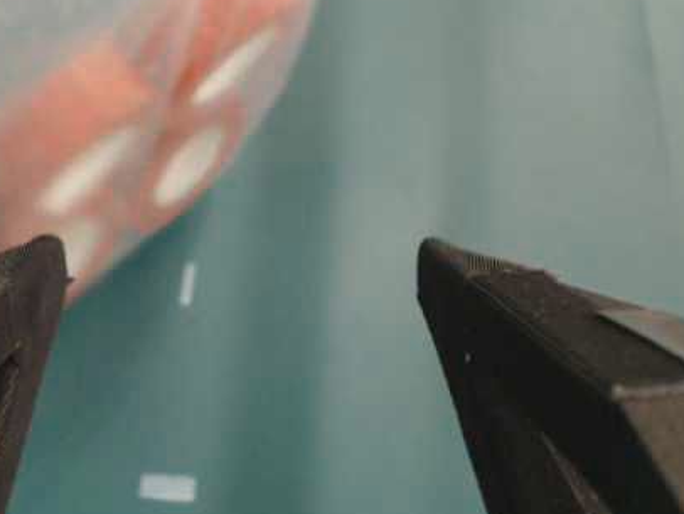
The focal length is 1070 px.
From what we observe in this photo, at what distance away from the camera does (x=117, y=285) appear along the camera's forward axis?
384mm

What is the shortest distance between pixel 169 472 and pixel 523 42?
0.26 m

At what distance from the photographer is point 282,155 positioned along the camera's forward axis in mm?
428

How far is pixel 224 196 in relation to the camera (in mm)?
413

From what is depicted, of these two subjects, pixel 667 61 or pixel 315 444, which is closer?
pixel 315 444

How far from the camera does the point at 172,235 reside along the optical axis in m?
0.40

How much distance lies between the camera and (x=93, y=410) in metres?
0.36

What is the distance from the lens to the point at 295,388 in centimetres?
37.6

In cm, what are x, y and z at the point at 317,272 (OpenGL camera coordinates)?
(-0.9, -0.6, -40.3)

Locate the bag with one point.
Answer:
(100,98)

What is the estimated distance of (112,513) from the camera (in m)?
0.34

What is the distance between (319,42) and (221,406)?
176 mm

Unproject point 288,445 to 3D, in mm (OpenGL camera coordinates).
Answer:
(-18, -64, -364)

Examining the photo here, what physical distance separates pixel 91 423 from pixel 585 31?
0.29 metres

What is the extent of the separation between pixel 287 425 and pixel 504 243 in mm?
119

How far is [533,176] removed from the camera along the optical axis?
44.7cm

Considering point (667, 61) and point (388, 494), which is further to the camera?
point (667, 61)
